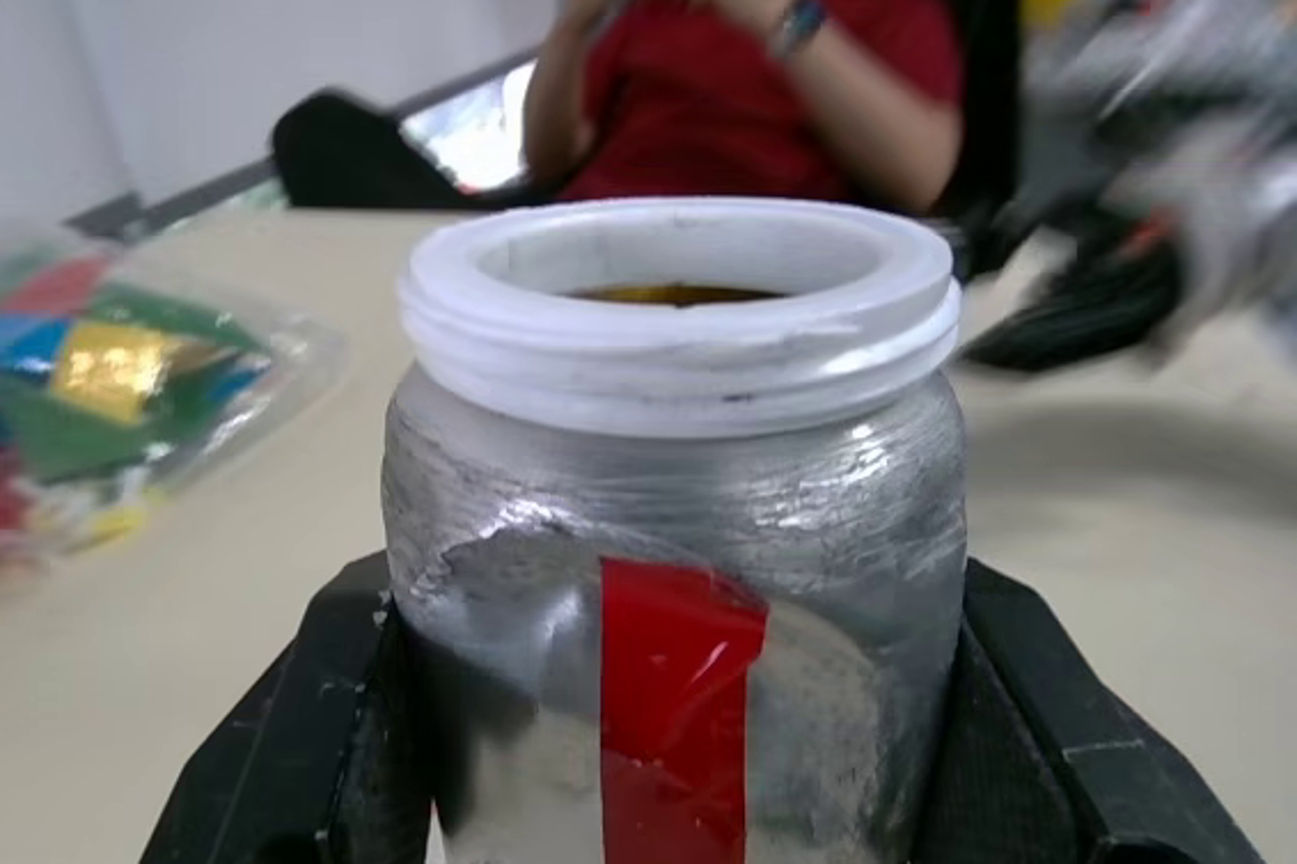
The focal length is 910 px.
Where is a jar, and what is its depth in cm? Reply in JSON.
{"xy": [679, 525], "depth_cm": 6.0}
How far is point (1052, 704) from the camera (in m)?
0.06
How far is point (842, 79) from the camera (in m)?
0.93
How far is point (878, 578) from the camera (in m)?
0.06
